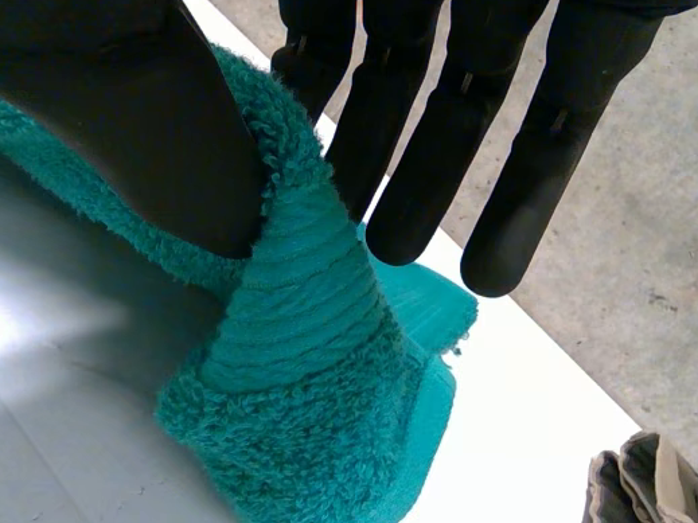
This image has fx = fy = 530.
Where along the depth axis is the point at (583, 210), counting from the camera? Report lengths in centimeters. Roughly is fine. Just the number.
57
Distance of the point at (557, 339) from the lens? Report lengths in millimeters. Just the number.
598
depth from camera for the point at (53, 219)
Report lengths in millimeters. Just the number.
189
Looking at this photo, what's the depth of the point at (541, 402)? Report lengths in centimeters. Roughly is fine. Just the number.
40
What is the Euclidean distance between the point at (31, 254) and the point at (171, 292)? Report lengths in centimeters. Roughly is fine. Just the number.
5
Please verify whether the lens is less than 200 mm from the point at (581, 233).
No
